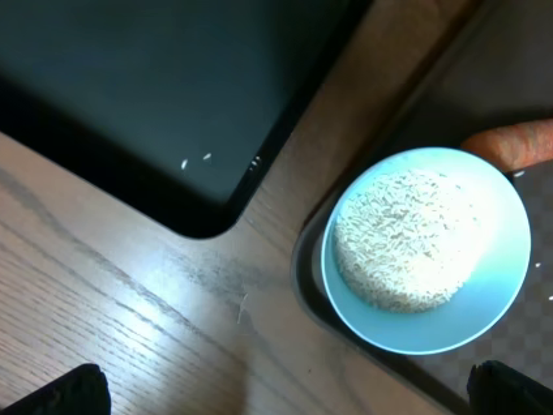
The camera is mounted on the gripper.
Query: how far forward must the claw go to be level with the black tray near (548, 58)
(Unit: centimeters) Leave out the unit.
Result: 22
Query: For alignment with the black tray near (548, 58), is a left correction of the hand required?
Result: nope
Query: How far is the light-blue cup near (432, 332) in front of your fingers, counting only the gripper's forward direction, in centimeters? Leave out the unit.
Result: 14
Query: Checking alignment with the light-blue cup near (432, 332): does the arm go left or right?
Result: right
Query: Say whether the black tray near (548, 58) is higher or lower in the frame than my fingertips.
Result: higher
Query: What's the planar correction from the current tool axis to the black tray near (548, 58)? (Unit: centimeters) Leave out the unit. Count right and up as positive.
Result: (16, 6)
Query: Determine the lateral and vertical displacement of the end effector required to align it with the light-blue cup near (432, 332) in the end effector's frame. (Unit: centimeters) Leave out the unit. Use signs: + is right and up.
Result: (9, -10)
